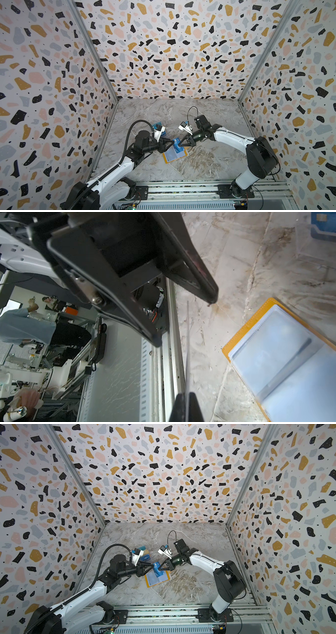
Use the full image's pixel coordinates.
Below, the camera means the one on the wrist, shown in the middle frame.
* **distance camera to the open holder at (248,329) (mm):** 228
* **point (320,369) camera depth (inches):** 6.1
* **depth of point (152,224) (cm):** 13.1
